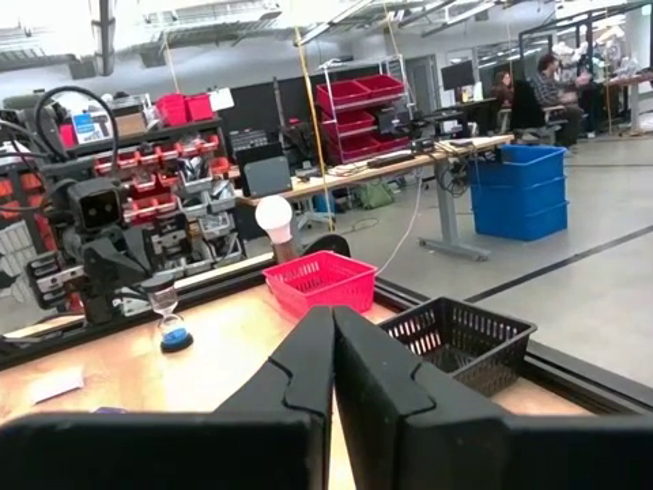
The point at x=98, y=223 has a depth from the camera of 0.467 m.
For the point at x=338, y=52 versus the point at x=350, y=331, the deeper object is the point at x=338, y=52.
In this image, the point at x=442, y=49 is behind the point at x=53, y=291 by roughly 4.661 m.
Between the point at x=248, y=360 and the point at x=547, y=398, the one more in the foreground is the point at x=547, y=398.
